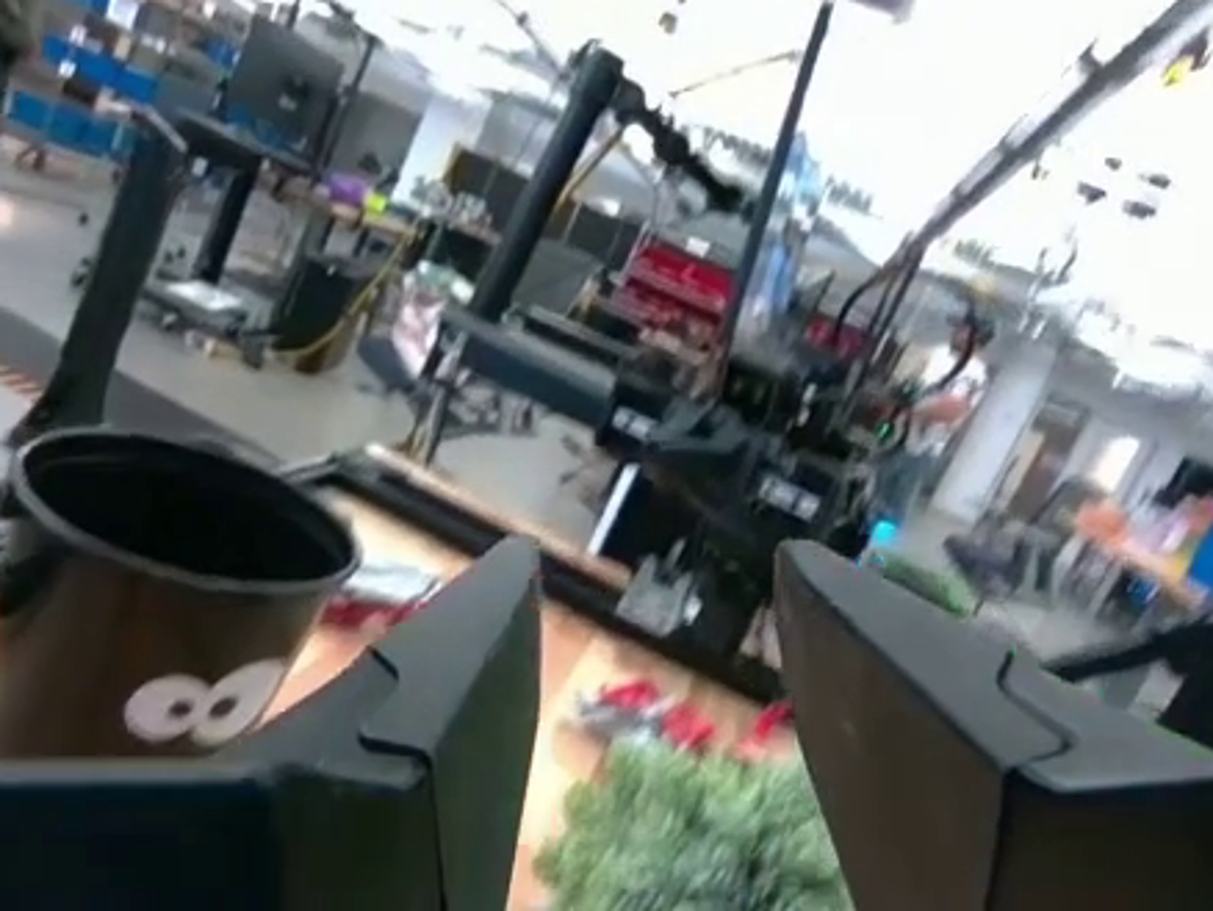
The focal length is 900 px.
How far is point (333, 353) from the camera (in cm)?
457.7
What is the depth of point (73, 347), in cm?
256.6
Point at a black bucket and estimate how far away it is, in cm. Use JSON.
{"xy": [175, 621], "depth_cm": 32.9}
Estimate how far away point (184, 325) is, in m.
4.45
